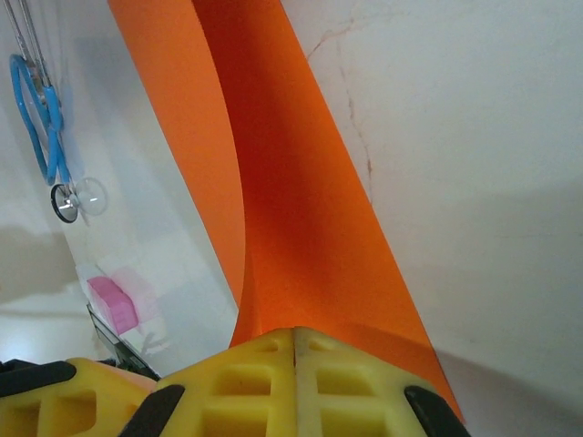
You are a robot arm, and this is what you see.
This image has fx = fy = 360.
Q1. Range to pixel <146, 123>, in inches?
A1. 7.7

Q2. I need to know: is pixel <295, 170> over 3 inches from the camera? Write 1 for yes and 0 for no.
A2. 1

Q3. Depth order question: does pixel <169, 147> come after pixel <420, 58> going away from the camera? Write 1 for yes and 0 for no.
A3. 1

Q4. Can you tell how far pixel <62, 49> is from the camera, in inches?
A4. 10.8

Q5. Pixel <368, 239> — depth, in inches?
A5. 4.0

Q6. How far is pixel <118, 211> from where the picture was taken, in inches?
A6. 11.7

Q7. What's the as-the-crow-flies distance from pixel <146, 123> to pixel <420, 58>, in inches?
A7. 6.4

